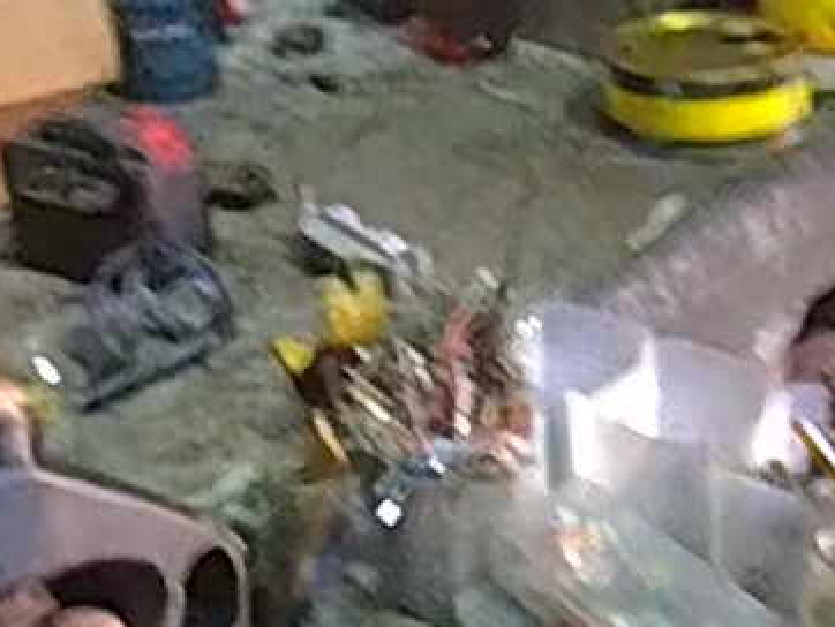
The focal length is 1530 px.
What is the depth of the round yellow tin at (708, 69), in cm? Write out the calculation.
Edges: (602, 90), (814, 91)
Real span ≈ 17.1 cm
Span in pixels = sqrt((814 - 602)^2 + (91 - 90)^2) = 212 px
Depth = focal length * real span / span in pixels = 1530 * 17.1 / 212 = 123.4 cm
